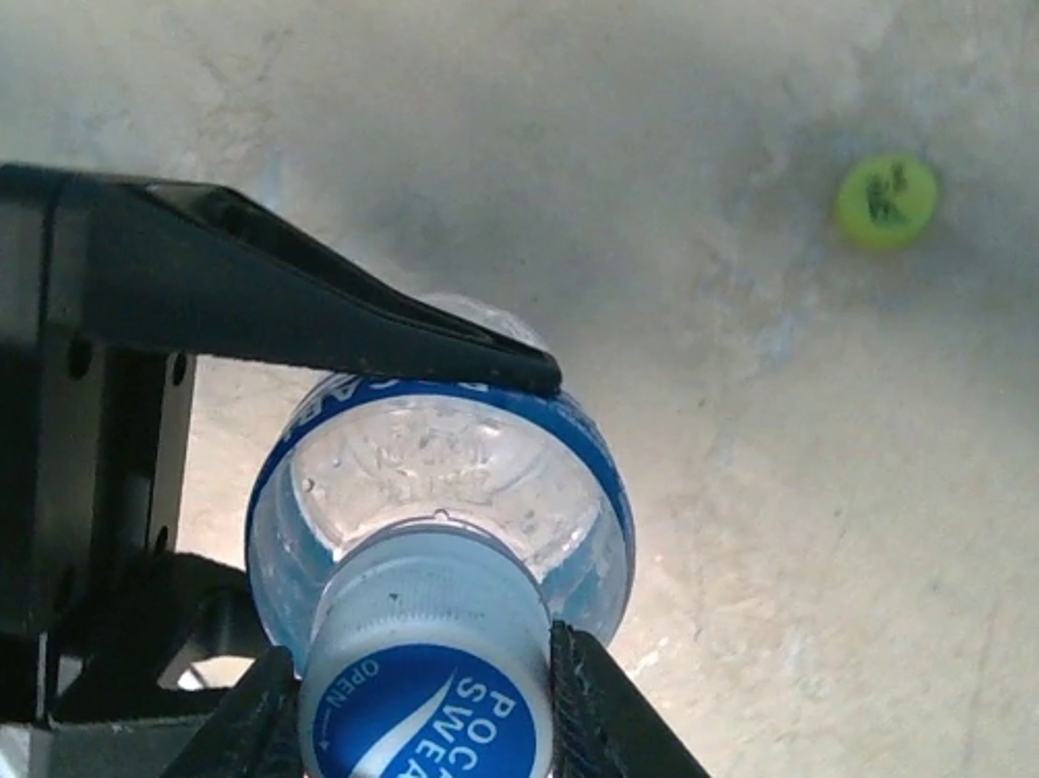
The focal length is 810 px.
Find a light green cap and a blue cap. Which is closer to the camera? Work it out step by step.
Light green cap: at (888, 199), depth ≈ 26.8 cm
Blue cap: at (429, 710), depth ≈ 7.5 cm
Comparison: 7.5 < 26.8
Closer: blue cap
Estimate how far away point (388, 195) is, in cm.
34.7
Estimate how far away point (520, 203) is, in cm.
32.5
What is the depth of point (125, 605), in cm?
16.4
